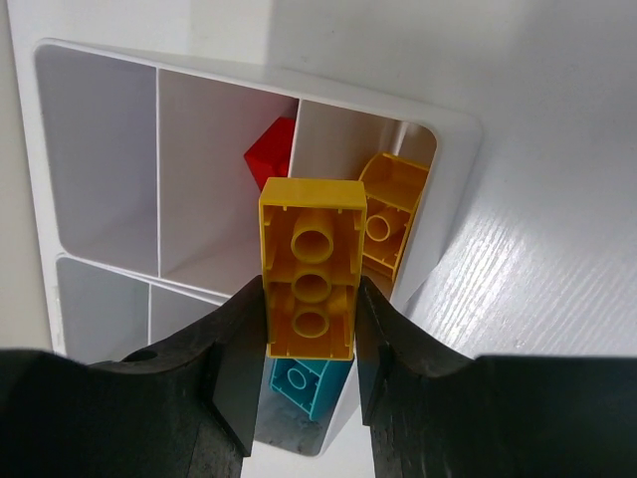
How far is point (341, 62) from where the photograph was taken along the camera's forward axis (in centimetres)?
22.3

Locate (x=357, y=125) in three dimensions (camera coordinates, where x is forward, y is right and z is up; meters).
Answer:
(0.178, 0.014, 0.050)

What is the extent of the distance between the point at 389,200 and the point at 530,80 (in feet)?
0.272

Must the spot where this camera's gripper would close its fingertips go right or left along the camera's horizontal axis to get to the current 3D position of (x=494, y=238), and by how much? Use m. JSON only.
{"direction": "right", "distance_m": 0.093}

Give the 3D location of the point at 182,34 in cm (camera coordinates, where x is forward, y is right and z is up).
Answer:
(28.5, -10.7, 14.9)

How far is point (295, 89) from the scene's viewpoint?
14.5cm

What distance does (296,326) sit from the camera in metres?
0.133

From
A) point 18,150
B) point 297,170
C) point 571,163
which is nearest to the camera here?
point 297,170

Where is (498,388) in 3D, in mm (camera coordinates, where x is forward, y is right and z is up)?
(33, 14, -13)

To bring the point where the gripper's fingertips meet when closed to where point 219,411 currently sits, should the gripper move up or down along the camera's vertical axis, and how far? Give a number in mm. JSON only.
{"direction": "down", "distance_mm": 17}

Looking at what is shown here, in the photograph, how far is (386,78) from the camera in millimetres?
211

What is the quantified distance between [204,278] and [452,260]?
0.438 ft

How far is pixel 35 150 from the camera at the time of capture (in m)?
0.475

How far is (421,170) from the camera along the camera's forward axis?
7.68 inches

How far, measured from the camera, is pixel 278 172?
0.190 meters

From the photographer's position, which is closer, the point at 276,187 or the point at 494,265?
the point at 276,187

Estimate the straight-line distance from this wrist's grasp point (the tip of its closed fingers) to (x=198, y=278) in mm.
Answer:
72

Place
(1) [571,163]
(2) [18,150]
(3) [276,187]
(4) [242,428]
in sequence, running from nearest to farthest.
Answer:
(4) [242,428], (3) [276,187], (1) [571,163], (2) [18,150]

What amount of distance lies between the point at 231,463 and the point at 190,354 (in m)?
0.034

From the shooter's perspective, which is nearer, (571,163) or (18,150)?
(571,163)

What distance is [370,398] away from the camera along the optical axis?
0.092 metres

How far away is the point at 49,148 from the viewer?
0.165 metres

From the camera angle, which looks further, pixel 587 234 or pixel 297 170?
pixel 587 234

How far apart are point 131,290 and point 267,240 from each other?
0.161m

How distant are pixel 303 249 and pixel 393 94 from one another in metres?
0.128

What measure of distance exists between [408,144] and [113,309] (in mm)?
200

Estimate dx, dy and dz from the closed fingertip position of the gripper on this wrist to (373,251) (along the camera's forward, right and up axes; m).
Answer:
(0.050, 0.029, 0.011)
